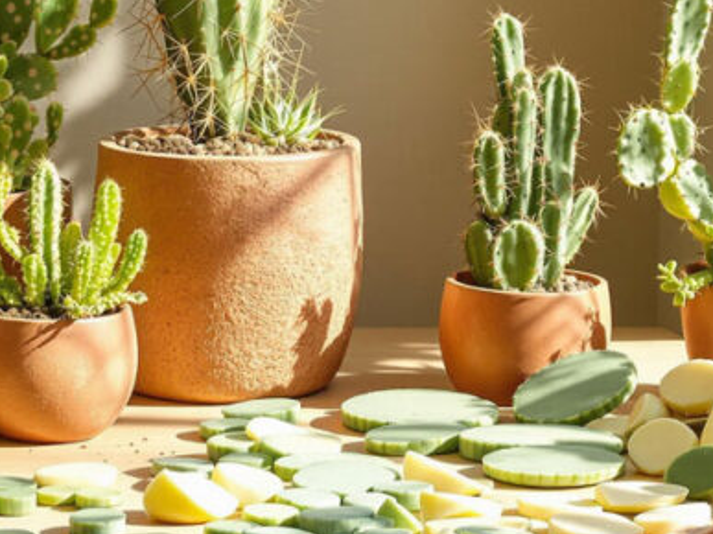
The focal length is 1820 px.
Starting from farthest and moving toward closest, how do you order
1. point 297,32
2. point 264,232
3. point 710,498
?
point 297,32 > point 264,232 > point 710,498

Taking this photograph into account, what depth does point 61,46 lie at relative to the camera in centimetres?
217

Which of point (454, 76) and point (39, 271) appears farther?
point (454, 76)

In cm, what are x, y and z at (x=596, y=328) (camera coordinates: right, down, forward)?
(26, 7, 207)

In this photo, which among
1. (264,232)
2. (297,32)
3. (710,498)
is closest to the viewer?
(710,498)

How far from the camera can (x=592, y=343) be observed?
6.79 feet

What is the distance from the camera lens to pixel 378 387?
215 centimetres

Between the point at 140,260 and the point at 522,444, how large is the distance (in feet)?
1.39

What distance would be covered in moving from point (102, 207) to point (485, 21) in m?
0.81

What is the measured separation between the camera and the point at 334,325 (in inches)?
82.4

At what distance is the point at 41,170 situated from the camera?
1848 millimetres

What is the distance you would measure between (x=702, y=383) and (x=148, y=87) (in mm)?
899

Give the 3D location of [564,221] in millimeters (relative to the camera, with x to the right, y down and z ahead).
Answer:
(230, -51, 2067)

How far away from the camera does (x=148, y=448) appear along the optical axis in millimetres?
1876

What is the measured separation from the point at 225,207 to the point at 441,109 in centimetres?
56

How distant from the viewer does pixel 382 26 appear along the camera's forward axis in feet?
8.09

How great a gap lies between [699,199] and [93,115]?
32.8 inches

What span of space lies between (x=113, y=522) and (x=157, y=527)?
43mm

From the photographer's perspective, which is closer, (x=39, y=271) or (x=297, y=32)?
(x=39, y=271)

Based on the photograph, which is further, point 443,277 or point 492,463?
point 443,277

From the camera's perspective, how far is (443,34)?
2477 millimetres

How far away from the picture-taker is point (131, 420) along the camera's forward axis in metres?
1.98

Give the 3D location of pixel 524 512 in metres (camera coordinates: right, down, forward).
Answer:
(0.15, 0.22, 1.65)
